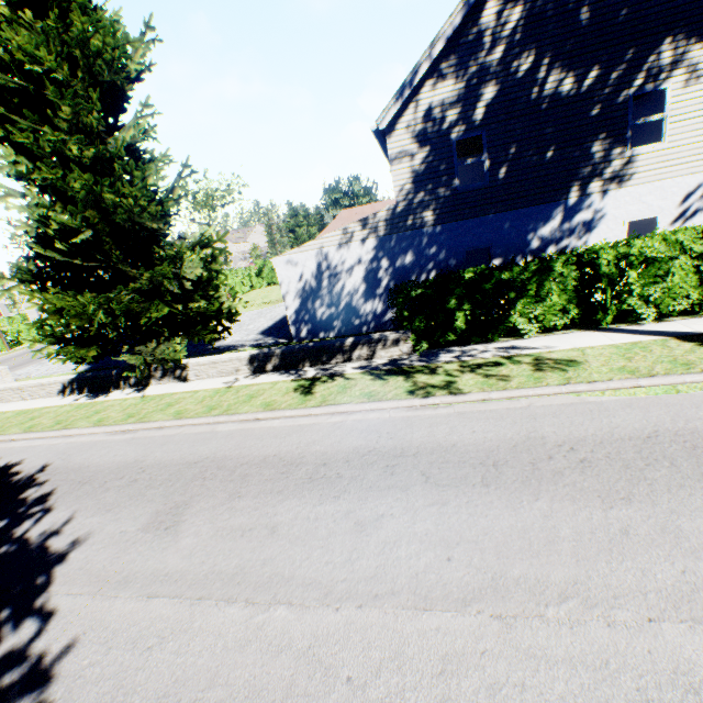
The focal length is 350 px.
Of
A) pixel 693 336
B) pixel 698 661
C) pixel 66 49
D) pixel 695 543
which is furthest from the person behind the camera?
pixel 66 49

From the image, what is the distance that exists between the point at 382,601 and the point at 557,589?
5.83 feet

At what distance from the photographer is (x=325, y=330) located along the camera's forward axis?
14.5m

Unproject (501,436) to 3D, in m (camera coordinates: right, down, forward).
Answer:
(2.59, 1.47, 6.08)

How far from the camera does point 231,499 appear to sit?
19.3ft

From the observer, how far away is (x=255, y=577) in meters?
4.36

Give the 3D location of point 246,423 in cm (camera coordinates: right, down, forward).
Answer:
(-253, 174, 849)

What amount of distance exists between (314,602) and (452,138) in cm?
1278

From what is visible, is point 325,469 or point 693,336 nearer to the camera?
point 325,469

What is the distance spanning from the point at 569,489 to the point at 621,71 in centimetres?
1228

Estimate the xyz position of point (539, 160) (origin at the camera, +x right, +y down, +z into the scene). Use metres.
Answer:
(6.00, -6.07, 11.19)

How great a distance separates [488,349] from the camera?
966 cm

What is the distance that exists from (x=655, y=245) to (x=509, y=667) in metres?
10.0

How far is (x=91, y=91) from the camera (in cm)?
934

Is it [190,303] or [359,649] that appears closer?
[359,649]

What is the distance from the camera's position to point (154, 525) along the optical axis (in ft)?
18.5

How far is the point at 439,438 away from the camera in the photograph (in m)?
6.37

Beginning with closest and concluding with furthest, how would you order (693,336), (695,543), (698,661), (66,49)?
1. (698,661)
2. (695,543)
3. (693,336)
4. (66,49)

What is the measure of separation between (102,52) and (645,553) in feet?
51.0

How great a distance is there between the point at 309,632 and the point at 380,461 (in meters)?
2.79

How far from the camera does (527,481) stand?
4980mm

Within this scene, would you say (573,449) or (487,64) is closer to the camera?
(573,449)

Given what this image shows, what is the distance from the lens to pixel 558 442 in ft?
18.6
